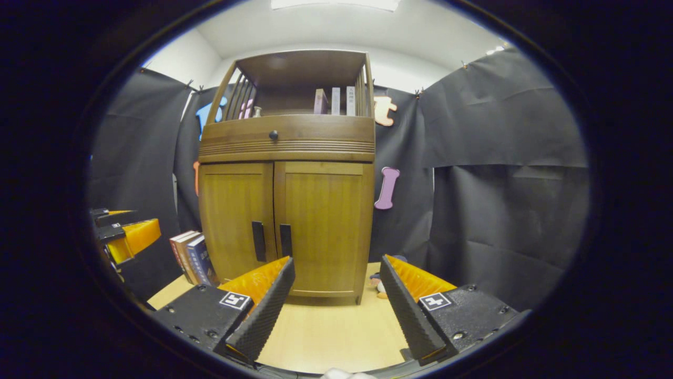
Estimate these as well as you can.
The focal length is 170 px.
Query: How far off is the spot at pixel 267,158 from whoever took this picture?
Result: 0.424 metres
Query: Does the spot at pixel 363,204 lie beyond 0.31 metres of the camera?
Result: yes
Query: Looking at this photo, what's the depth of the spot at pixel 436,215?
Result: 0.995 metres
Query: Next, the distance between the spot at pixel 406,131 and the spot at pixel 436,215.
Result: 0.705 metres
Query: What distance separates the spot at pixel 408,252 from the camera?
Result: 1.092 metres
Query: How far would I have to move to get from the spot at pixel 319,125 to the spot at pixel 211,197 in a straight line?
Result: 0.424 metres
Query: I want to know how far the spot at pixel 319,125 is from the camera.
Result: 0.433 metres
